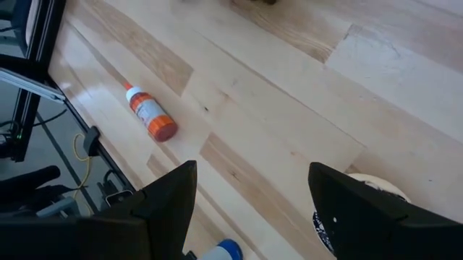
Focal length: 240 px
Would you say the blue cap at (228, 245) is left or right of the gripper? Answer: Left.
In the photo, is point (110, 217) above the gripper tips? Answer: No.
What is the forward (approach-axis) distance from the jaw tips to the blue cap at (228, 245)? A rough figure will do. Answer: 13 centimeters.
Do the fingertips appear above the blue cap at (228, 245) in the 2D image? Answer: Yes.
